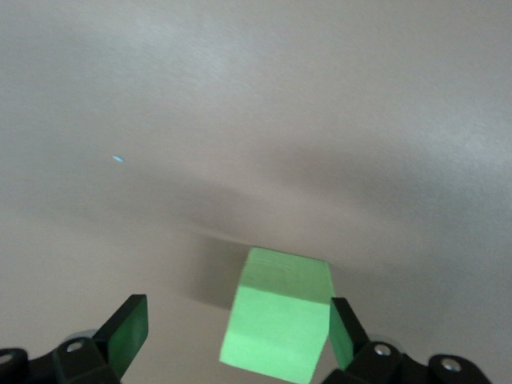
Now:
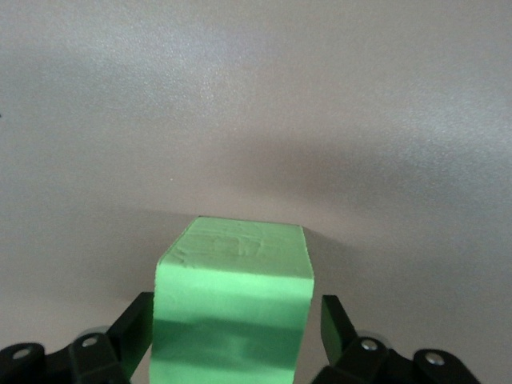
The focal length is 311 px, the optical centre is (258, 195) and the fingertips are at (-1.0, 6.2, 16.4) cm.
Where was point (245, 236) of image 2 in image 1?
[288, 267]
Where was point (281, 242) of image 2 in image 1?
[313, 274]
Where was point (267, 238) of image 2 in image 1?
[303, 270]
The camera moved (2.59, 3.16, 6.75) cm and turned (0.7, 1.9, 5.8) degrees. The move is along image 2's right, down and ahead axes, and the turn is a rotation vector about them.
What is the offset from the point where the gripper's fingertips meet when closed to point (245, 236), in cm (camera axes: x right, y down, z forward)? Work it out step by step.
Same point in image 1: (288, 267)
Lens distortion: small
Without the rotation = (288, 267) rotated by (-0.7, -1.9, -5.8) degrees = (285, 268)
Shift in x = 285 - 245 = 40 px
Pixels from centre = 285 - 258 = 27 px
Depth = (focal length × move right - pixels from centre × move ahead) / shift = (311 × 2.59 - 27 × 6.75) / 40 = (805.49 - 182.25) / 40 = 623.24 / 40 = 15.6 cm
Right of the camera = (x - centre x) × depth / focal length = (245 - 258) × 15.6 / 311 = -0.7 cm
Down from the camera = (y - centre y) × depth / focal length = (236 - 195) × 15.6 / 311 = 2.1 cm
From the fingertips = (right, down, depth) - fingertips = (-0.7, 2.1, 15.6) - (-1.0, 6.2, 16.4) = (0.3, -4.1, -0.8) cm
Is that point where the fingertips would close? no
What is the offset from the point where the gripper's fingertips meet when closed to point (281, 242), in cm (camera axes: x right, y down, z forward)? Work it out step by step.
Same point in image 1: (313, 274)
Lens distortion: small
Without the rotation = (313, 274) rotated by (-0.7, -1.9, -5.8) degrees = (310, 272)
Shift in y = 272 - 242 = 30 px
Pixels from centre = 272 - 195 = 77 px
Depth = (focal length × move down - pixels from centre × move ahead) / shift = (311 × 3.16 - 77 × 6.75) / 30 = (982.76 - 519.75) / 30 = 463.01 / 30 = 15.4 cm
Right of the camera = (x - centre x) × depth / focal length = (281 - 258) × 15.4 / 311 = 1.1 cm
Down from the camera = (y - centre y) × depth / focal length = (242 - 195) × 15.4 / 311 = 2.3 cm
From the fingertips = (right, down, depth) - fingertips = (1.1, 2.3, 15.4) - (-1.0, 6.2, 16.4) = (2.1, -3.9, -1.0) cm
Is that point where the fingertips would close? no
